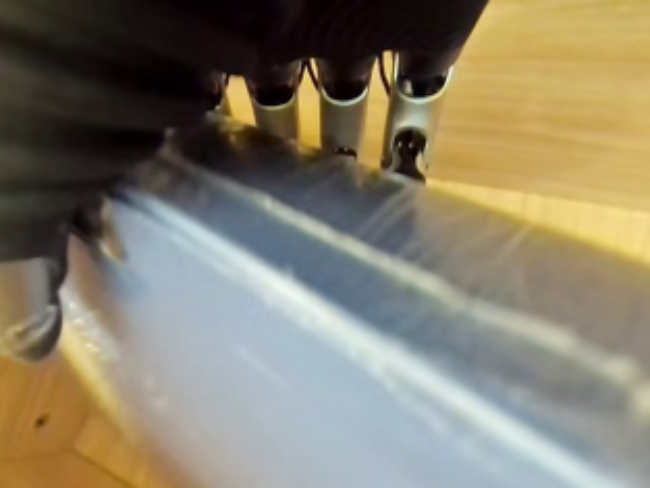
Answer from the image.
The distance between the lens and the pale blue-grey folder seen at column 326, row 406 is 7.4cm.
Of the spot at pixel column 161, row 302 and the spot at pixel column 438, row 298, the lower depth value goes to the spot at pixel column 438, row 298.
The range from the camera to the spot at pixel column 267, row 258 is 6.7cm.
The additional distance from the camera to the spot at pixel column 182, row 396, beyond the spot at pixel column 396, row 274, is 6.0cm.
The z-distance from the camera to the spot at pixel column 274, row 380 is 7.7cm.
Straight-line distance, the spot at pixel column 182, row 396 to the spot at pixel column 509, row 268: 12.0cm.
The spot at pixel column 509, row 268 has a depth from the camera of 6.4cm.
